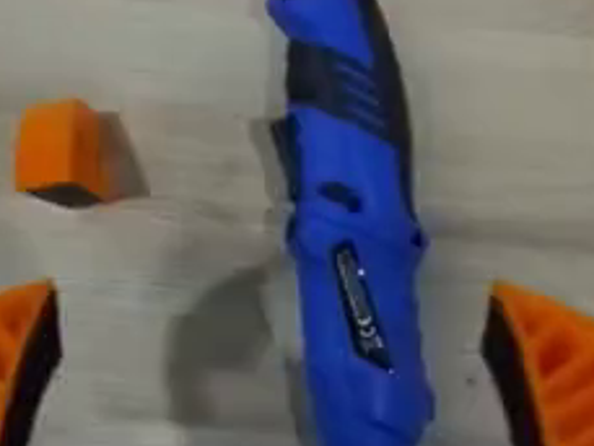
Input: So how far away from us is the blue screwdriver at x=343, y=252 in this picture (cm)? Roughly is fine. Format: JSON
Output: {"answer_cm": 37}
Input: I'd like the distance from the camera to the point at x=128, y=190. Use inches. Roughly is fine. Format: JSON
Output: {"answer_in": 16}
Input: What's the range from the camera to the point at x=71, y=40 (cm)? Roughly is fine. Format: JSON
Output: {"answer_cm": 41}
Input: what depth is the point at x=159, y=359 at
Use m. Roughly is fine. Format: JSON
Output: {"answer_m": 0.41}
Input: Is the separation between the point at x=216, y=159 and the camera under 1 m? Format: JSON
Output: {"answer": true}
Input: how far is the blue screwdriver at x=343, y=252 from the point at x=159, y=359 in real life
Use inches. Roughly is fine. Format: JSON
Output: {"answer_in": 4}
